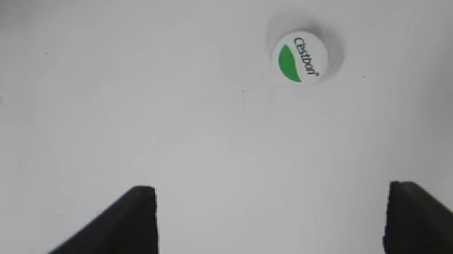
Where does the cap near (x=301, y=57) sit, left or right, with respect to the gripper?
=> right
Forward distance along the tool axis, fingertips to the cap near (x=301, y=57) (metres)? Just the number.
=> 0.120
